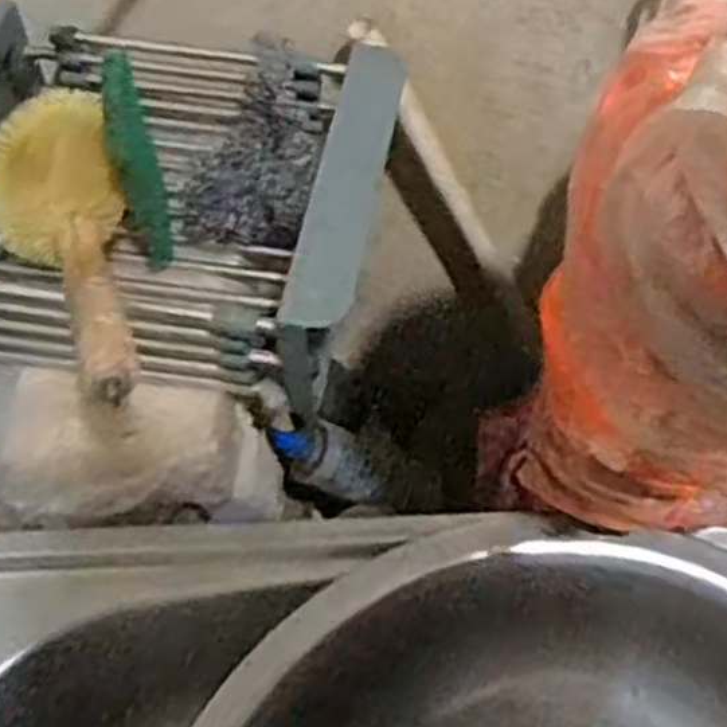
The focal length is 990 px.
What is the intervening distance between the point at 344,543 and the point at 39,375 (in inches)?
7.45

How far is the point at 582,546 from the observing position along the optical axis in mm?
490

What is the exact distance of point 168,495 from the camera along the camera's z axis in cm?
52.5

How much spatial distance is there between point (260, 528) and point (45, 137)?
0.246 meters

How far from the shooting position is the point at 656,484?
0.414m

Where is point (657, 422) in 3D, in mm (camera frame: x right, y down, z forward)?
(114, 22, 377)

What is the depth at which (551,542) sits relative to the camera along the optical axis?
19.31 inches

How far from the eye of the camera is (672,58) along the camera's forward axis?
29.9cm

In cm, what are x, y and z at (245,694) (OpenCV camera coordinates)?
(-4.8, 14.0, 46.1)

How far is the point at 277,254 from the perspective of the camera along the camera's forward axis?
58.2 centimetres

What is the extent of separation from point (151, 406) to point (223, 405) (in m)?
0.036

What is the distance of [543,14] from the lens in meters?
0.583

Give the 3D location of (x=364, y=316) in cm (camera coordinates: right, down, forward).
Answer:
(0.3, -4.2, 83.9)

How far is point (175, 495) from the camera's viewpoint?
1.724 ft

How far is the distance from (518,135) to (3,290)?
344 mm

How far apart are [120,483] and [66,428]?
0.132 ft

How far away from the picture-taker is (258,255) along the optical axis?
1.900 feet
